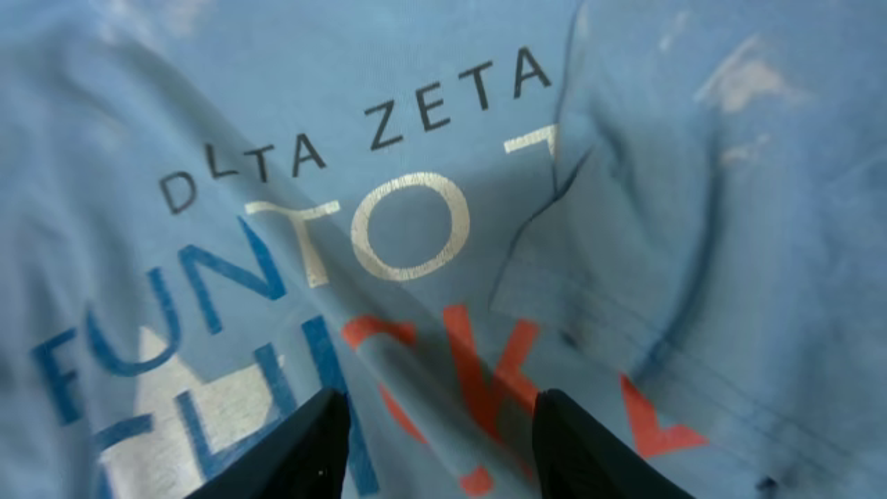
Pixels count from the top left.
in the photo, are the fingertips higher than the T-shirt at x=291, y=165 no
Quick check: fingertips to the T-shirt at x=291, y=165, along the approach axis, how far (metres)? 0.079 m
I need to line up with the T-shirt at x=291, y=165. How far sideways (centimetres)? left 5.1 cm
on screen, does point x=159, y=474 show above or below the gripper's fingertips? below
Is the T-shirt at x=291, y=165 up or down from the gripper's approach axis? up
